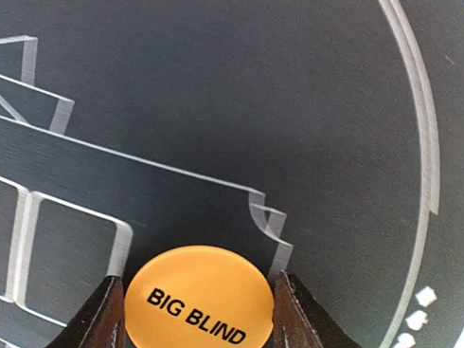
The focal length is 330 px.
Q1. Do you know how far the fingertips are from the orange BIG BLIND button, in cm?
A1. 0.4 centimetres.

